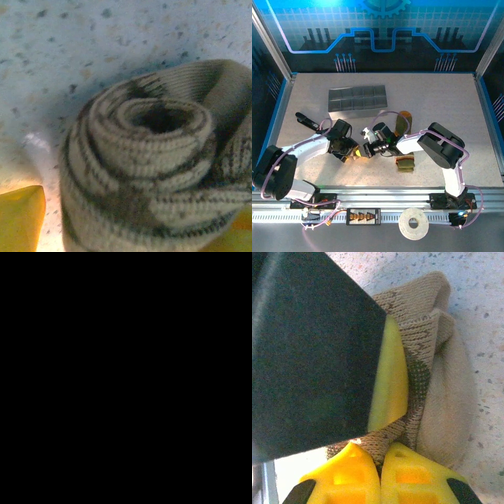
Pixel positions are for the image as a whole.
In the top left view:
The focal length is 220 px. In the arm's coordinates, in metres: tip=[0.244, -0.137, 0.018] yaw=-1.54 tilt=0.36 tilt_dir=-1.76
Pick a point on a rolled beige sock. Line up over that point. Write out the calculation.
Rolled beige sock: pixel (161, 157)
Spot straight below the gripper: (100, 178)
Offset right in the picture ≈ 0.005 m
Offset up in the picture ≈ 0.041 m
Picture right, in the arm's axes = (cos(yaw), sin(yaw)) = (cos(-1.54), sin(-1.54)) = (0.031, -1.000)
Picture up, in the arm's axes = (-sin(yaw), cos(yaw)) = (1.000, 0.031)
Move = offset right × picture right + offset up × picture up = 0.005 × (0.031, -1.000) + 0.041 × (1.000, 0.031) = (0.041, -0.004) m
Goal = tip + move = (0.244, -0.137) + (0.041, -0.004) = (0.285, -0.141) m
Length of the move = √(0.041² + (-0.004)²) = 0.041 m
Lined up before the move (within 0.02 m)? 0.041 ≥ 0.02, so no
